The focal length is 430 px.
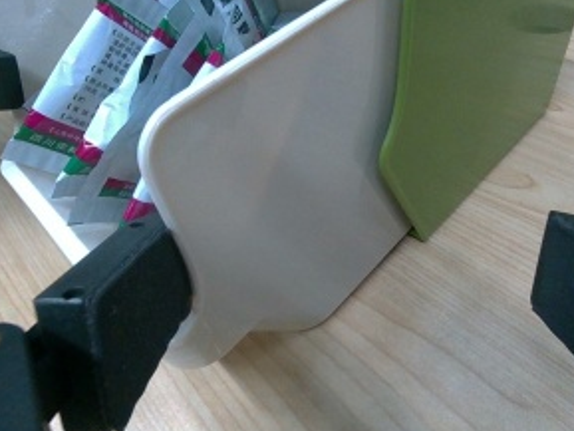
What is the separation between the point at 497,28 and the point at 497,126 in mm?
52

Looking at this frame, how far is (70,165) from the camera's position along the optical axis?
5.20 inches

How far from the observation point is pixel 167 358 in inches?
4.19

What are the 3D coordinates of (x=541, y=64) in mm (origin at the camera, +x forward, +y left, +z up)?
(184, -114, 68)

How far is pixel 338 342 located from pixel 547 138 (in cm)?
15.5

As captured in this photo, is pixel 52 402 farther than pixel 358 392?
No

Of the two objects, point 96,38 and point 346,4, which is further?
point 96,38

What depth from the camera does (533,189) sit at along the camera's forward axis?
19.3 centimetres

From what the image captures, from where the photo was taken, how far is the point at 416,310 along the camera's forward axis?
6.40 inches

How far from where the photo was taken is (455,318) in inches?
6.21

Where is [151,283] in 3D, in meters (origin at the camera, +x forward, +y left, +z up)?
(0.077, 0.023, -0.012)

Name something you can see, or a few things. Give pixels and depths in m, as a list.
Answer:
- sleeve [483,86]: 0.150 m
- tray [285,193]: 0.097 m

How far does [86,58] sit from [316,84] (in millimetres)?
110

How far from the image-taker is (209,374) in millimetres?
161

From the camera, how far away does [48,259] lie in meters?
0.216

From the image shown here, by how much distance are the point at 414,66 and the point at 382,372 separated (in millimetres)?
102

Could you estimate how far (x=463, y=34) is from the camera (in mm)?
123

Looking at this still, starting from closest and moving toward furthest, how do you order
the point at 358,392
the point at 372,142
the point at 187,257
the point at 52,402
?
the point at 52,402
the point at 187,257
the point at 372,142
the point at 358,392
